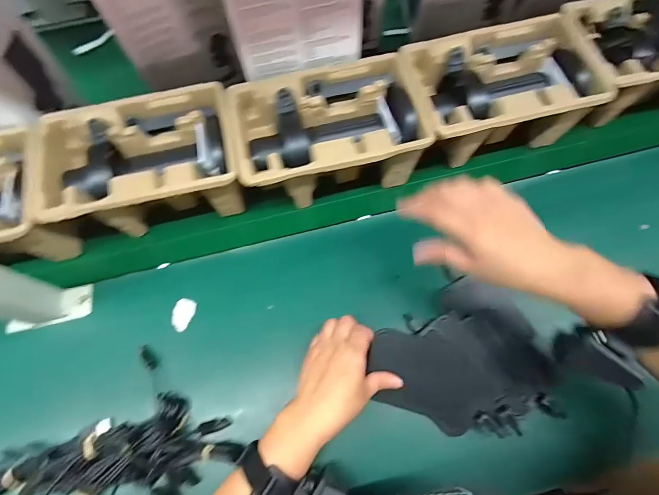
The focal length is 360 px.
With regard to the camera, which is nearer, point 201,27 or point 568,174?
point 201,27

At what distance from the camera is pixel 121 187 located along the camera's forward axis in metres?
0.39

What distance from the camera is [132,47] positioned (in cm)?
44.8

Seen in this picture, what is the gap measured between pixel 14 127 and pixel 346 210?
43.8 cm

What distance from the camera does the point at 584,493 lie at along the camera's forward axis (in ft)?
1.18

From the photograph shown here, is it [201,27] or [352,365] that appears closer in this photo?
[352,365]

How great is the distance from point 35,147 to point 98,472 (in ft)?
1.20

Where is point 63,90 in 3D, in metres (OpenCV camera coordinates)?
(-0.372, -0.218, 0.486)

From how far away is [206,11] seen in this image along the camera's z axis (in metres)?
0.47

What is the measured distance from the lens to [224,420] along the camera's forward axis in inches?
15.64

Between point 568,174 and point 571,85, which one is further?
point 568,174

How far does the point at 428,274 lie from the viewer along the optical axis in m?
0.44

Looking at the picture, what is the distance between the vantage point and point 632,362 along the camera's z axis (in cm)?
30.0

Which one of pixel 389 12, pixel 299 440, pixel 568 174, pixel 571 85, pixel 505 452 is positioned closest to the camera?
pixel 299 440

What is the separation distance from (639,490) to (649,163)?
683 millimetres

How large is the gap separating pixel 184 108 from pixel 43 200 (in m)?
0.19

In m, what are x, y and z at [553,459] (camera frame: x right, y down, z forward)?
(0.237, 0.224, 0.382)

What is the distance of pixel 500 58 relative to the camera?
48.6 centimetres

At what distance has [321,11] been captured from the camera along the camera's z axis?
0.41m

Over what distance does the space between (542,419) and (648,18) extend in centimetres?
54.6

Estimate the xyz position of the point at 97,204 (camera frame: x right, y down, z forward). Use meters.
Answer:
(-0.254, -0.047, 0.383)

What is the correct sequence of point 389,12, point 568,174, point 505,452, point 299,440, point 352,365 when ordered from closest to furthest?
point 299,440
point 352,365
point 505,452
point 389,12
point 568,174

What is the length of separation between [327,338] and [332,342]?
0.01 meters
